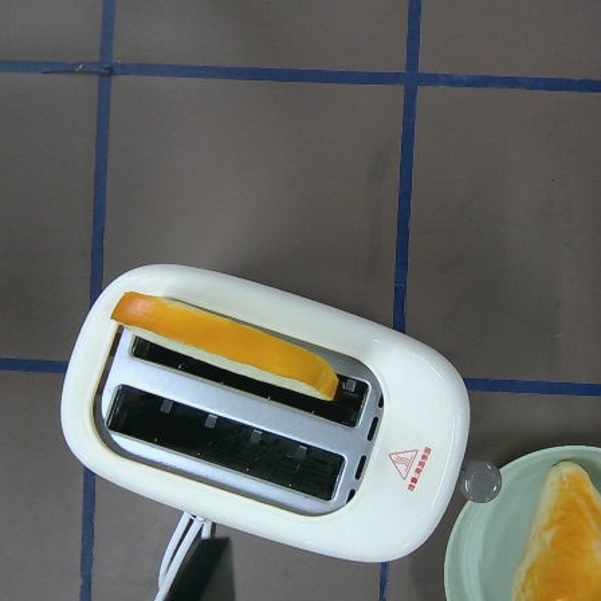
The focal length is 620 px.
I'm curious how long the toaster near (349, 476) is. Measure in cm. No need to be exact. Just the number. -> 22
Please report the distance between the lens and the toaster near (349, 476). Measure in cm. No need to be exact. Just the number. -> 34
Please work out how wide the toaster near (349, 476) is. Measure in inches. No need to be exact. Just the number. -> 5
